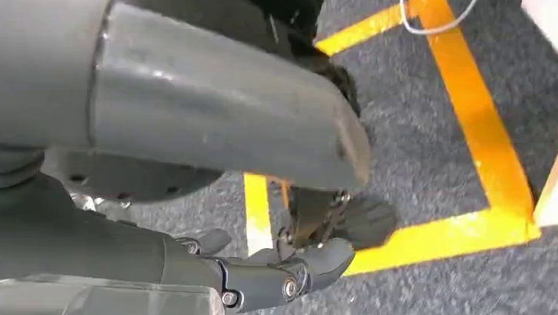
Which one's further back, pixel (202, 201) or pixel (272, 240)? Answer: pixel (202, 201)
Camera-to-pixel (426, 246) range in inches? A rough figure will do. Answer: 22 inches
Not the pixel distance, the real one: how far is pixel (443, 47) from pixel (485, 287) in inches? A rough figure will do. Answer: 19 inches
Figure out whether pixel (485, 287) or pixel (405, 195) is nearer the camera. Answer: pixel (485, 287)
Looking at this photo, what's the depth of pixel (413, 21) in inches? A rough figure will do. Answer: 30 inches
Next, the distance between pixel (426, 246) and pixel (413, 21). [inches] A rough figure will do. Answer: 20 inches
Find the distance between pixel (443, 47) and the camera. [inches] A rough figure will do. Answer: 28 inches
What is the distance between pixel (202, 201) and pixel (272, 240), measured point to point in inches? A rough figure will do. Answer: 9 inches
